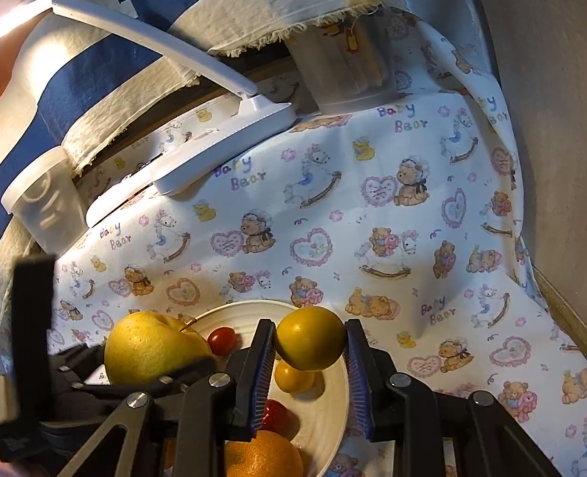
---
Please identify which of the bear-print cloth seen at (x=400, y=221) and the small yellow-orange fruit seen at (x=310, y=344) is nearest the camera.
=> The small yellow-orange fruit
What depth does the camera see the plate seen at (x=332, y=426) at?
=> 14.3 cm
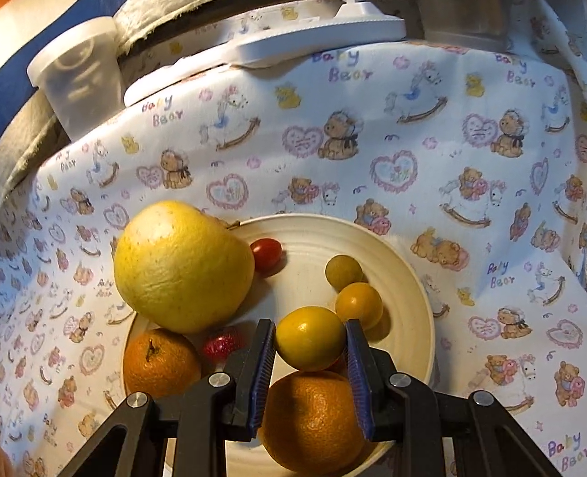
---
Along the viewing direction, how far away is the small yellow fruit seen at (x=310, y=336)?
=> 10.3 cm
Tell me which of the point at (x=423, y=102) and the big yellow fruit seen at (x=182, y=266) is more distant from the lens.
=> The point at (x=423, y=102)
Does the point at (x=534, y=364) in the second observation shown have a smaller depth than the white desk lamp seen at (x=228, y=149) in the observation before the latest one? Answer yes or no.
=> Yes
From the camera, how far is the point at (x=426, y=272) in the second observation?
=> 20.2 cm
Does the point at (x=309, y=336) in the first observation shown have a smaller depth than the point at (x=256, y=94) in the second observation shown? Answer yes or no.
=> Yes
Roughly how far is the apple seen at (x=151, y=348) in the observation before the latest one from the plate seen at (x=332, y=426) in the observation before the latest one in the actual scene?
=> 13.0 cm
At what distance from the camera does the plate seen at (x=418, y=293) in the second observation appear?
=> 14.4 cm
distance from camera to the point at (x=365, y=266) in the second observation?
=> 18.4 cm
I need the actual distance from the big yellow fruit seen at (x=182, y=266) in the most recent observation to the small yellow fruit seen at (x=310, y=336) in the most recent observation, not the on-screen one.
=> 7.2 cm
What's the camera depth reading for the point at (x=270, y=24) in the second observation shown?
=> 21.6 cm
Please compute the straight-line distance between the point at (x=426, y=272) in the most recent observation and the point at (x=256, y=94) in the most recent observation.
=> 18.1 cm
